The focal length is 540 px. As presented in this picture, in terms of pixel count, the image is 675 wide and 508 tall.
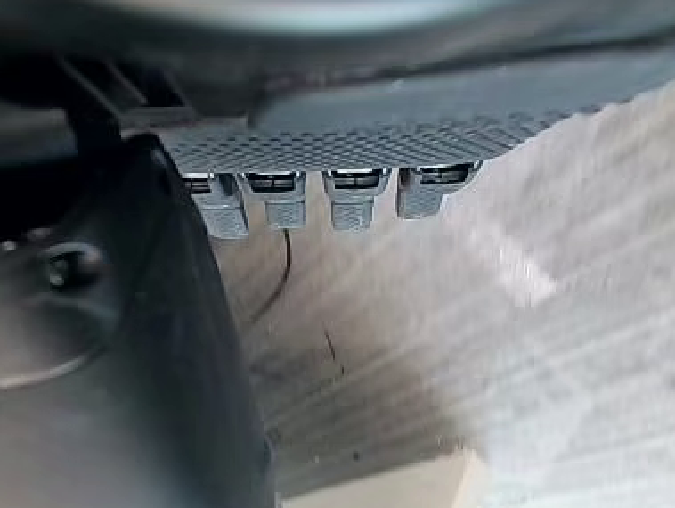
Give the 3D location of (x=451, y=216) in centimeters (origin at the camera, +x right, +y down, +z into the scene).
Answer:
(15.2, -4.8, 74.2)

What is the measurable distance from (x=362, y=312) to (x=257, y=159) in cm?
83.2

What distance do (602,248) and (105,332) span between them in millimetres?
717

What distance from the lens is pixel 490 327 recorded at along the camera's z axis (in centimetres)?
81.3

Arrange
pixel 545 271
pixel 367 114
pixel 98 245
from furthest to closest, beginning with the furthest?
pixel 545 271
pixel 367 114
pixel 98 245

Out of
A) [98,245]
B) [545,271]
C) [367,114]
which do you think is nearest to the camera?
[98,245]

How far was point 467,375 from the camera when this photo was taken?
0.890m

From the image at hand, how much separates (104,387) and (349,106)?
4.3 cm

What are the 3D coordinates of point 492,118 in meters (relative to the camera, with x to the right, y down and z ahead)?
(0.020, -0.017, 0.072)

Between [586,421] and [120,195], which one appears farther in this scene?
[586,421]

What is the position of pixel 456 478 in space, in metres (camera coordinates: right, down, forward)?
(0.216, 0.405, 0.938)

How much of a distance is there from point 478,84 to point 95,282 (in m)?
0.045

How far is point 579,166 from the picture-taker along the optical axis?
63.9 centimetres

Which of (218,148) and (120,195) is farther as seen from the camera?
(218,148)

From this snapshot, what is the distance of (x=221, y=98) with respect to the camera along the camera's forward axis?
0.067 metres

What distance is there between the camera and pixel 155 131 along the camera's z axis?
0.240 feet

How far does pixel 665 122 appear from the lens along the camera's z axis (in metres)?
0.582

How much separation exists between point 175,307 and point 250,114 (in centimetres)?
3.0

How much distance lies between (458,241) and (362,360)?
0.332 meters

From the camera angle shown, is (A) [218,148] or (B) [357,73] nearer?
(B) [357,73]

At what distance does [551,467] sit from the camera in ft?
3.053

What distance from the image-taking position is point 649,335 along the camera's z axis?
715mm

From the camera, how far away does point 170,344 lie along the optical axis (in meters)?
0.052
